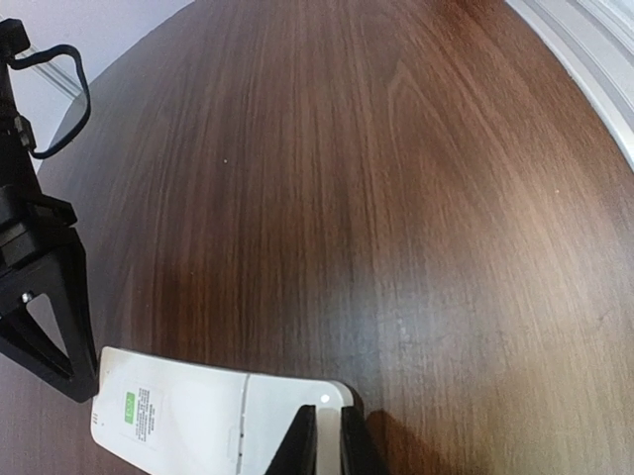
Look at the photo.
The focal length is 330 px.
distance to pixel (106, 93) minus distance to pixel (324, 91) - 0.218 m.
pixel (133, 78) range from camera - 0.354 m.
pixel (409, 198) z distance from camera - 0.129 m.
